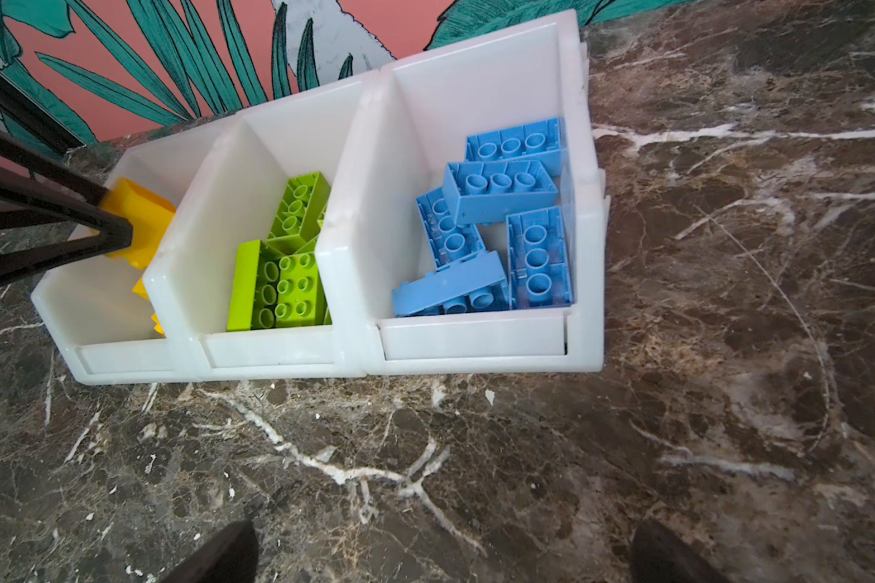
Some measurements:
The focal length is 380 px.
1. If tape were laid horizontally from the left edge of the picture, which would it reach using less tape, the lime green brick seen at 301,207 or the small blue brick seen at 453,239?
The lime green brick.
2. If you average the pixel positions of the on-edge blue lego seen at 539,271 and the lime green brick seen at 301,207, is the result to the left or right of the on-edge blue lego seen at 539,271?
Left.
